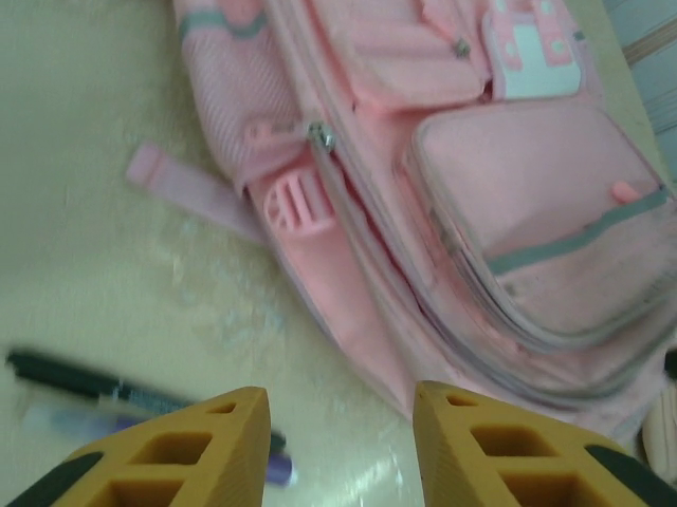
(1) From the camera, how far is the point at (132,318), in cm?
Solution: 21.2cm.
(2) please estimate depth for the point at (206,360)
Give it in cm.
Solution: 22.5cm.
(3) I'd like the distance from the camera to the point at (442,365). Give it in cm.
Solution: 20.8cm.
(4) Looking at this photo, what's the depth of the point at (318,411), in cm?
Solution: 24.9cm.
